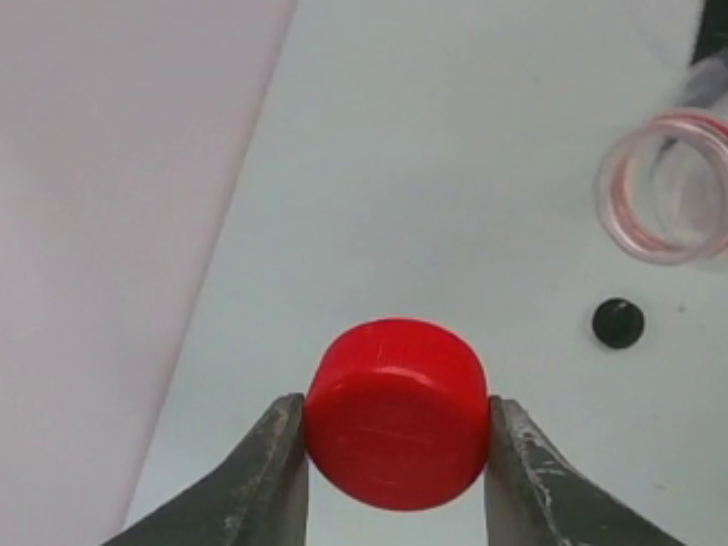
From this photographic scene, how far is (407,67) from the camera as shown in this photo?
28.51 inches

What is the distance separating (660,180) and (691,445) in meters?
0.326

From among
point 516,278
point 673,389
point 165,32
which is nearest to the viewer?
point 673,389

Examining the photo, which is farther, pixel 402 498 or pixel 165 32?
pixel 165 32

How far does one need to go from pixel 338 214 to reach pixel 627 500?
0.342 m

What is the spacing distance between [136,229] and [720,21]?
60.3cm

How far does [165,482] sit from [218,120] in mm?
327

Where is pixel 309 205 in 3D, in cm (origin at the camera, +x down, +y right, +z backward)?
(-5.7, -4.5, -74.6)

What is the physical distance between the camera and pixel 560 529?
0.287 ft

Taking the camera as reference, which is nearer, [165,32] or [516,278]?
[516,278]

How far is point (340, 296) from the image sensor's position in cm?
68.6

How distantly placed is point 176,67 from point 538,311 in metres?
0.403

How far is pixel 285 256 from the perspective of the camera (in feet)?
2.438

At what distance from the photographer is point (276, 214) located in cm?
77.1

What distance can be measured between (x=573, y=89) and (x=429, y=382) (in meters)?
0.516

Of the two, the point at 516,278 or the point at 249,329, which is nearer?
the point at 516,278

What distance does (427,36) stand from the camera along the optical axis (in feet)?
2.367

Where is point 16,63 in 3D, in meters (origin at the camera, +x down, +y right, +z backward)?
(-0.159, -0.262, -0.677)

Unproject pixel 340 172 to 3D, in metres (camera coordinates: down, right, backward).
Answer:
(-0.084, -0.019, -0.735)

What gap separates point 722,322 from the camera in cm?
48.2

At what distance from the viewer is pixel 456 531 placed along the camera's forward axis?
54.9 cm

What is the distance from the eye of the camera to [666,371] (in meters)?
0.494

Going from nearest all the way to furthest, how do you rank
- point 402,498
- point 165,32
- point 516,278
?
point 402,498, point 516,278, point 165,32
